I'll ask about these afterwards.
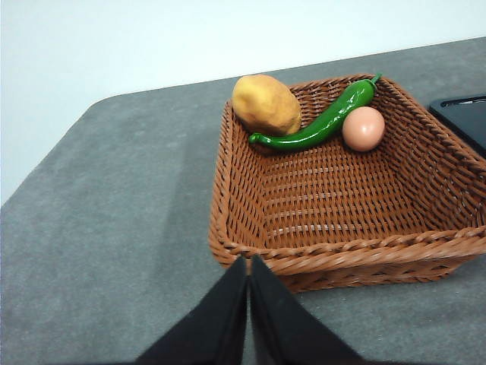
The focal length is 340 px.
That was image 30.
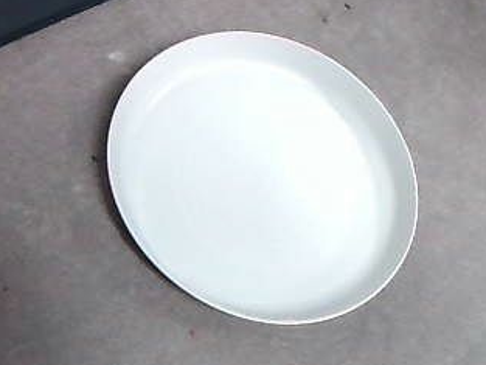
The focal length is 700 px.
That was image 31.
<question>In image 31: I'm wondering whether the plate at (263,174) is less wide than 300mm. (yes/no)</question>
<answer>Yes.</answer>
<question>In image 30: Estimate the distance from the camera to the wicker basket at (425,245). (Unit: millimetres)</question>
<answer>Around 192mm.</answer>
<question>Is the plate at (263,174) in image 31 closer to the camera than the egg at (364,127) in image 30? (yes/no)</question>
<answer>No.</answer>
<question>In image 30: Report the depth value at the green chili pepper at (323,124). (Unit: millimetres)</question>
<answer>Around 387mm.</answer>
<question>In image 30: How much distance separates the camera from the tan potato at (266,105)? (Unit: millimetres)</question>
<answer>Around 355mm.</answer>
